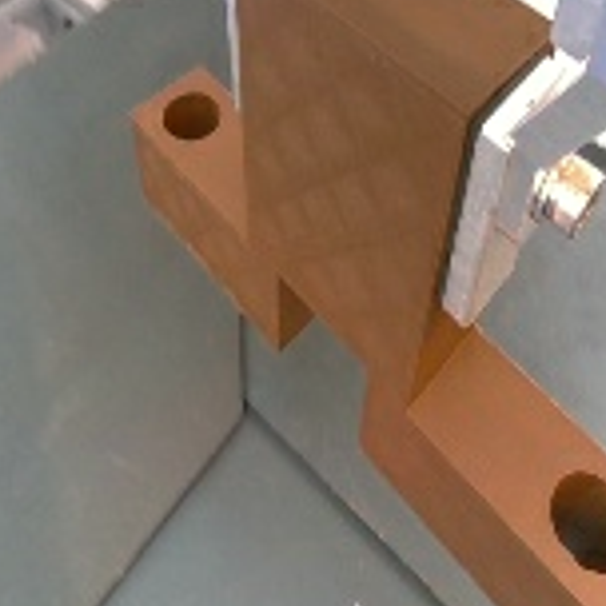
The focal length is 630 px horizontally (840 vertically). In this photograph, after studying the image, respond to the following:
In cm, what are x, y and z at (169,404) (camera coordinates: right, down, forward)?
(-8.2, 4.7, 38.7)

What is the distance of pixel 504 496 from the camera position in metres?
0.155

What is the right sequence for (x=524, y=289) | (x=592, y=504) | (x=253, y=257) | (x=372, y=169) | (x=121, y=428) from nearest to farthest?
(x=372, y=169) < (x=592, y=504) < (x=253, y=257) < (x=524, y=289) < (x=121, y=428)

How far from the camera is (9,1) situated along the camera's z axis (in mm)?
755

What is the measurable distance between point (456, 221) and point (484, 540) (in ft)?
0.235

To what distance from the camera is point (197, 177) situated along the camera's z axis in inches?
8.16

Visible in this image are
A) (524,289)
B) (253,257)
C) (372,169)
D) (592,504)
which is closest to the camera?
(372,169)

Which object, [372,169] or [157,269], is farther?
[157,269]

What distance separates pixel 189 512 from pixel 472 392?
0.868 feet

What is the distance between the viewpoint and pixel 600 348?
12.53 inches

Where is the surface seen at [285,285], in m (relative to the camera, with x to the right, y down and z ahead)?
(-0.005, -0.004, 0.193)

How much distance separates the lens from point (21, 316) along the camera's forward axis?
33.9 centimetres

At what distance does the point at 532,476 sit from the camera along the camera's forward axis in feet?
0.517

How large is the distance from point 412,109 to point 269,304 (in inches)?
3.67

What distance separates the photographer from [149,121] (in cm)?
22.1

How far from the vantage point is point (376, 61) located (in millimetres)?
118

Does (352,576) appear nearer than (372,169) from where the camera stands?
No

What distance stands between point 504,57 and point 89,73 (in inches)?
11.88

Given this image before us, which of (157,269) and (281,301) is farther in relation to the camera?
(157,269)

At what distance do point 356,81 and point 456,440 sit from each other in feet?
0.251

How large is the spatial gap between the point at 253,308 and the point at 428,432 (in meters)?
0.073

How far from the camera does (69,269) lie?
0.354 metres

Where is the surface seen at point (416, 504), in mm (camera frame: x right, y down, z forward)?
(33, 44, 183)
